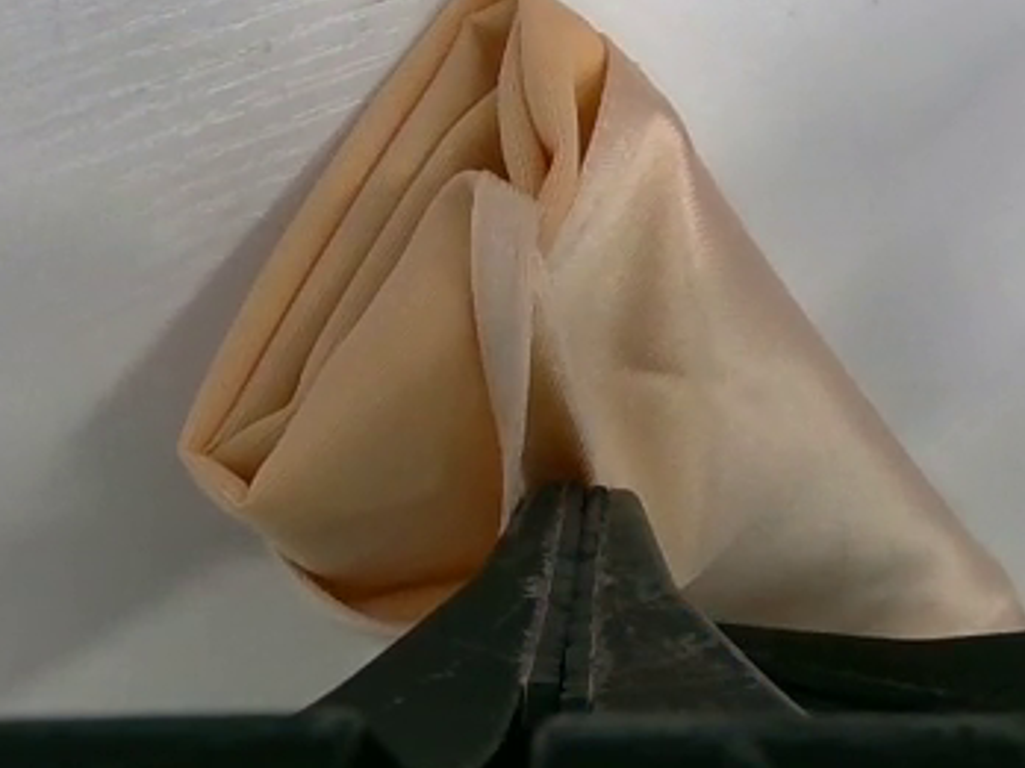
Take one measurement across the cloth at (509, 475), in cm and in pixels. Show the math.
Actual size ≈ 8.4 cm
Edges: (336, 599), (780, 282)
Size in pixels = sqrt((780 - 336)^2 + (599 - 282)^2) = 546 px
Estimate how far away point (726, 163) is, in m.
0.20
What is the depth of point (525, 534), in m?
0.12
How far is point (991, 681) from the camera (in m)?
0.14
